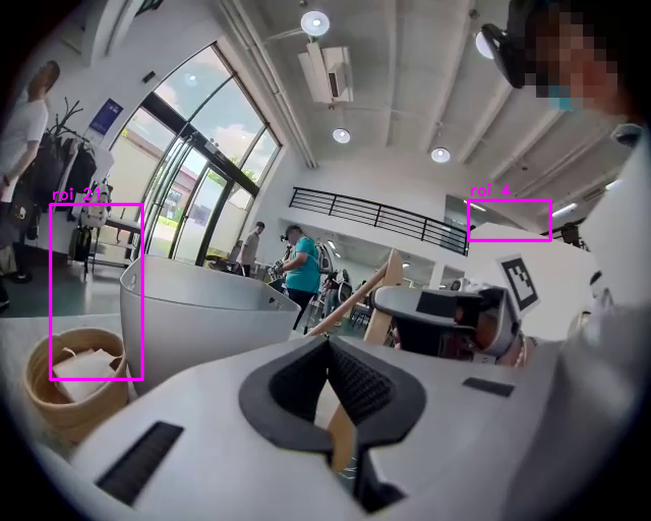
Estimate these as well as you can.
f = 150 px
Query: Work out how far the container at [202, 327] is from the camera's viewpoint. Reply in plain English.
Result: The distance between the lens and the container at [202, 327] is 0.20 metres.
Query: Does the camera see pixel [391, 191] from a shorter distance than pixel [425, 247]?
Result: no
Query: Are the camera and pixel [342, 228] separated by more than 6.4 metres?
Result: no
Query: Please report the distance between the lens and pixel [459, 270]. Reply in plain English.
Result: The camera sees pixel [459, 270] at a depth of 3.68 metres.
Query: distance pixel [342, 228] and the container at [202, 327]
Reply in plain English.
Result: The distance of pixel [342, 228] from the container at [202, 327] is about 4.56 metres.
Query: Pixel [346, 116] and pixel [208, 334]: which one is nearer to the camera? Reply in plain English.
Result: Between pixel [346, 116] and pixel [208, 334], the lens is nearest to pixel [208, 334].
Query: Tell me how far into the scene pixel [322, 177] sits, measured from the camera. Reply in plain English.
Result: The distance from the camera to pixel [322, 177] is 5.20 metres.
